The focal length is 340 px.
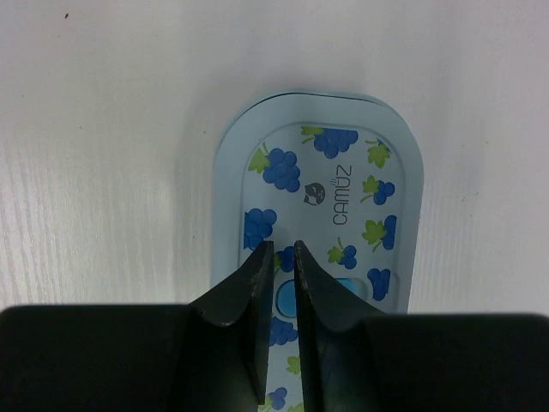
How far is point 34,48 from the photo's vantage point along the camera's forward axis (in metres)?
0.158

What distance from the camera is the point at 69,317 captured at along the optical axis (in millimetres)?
34

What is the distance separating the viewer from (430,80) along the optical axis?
0.204 m

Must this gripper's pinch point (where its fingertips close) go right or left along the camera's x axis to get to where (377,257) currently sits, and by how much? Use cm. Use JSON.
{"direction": "right", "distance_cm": 4.8}

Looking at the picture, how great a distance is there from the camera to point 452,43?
202 millimetres

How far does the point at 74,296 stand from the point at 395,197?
0.181 m

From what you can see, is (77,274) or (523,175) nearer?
(77,274)

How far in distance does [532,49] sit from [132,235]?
27.4 centimetres

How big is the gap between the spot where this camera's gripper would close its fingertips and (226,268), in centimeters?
2.6

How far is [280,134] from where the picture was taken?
142 mm

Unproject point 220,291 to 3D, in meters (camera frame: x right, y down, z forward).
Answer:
(-0.016, 0.023, 0.090)

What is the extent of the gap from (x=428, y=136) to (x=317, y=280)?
15.6 cm

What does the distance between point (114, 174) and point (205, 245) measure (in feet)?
0.206

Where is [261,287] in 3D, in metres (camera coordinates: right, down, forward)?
(-0.005, 0.023, 0.096)

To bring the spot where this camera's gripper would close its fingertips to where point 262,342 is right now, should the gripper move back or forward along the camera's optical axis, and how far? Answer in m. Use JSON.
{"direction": "back", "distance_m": 0.047}

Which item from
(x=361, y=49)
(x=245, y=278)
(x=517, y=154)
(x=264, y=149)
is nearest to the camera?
(x=245, y=278)

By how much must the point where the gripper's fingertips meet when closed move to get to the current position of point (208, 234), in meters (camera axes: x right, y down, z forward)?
(-0.042, -0.003, 0.046)

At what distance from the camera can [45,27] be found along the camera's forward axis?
15.8 centimetres

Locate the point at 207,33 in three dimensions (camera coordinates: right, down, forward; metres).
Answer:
(-0.037, -0.090, 0.173)

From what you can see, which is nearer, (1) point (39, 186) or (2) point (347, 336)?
(2) point (347, 336)

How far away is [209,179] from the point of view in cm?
18.9

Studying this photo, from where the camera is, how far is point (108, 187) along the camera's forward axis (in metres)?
0.178

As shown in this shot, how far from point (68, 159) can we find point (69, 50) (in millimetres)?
53

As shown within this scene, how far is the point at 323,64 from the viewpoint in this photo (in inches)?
7.43

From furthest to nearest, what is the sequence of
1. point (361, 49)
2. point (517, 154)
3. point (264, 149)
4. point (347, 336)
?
point (517, 154) > point (361, 49) > point (264, 149) > point (347, 336)

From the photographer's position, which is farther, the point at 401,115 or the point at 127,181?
the point at 401,115

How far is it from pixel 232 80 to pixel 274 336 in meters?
0.133
